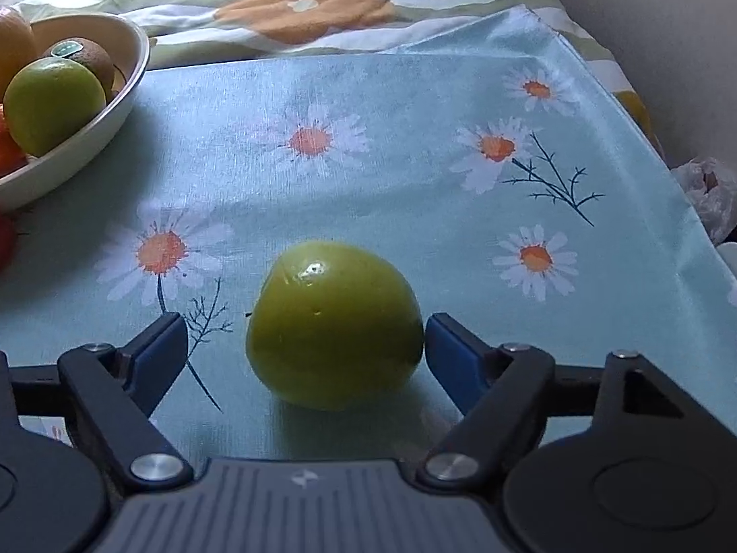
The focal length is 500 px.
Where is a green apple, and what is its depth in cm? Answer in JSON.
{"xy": [335, 334], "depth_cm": 11.8}
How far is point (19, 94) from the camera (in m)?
0.216
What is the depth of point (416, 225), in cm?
21.9
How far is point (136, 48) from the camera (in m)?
0.281
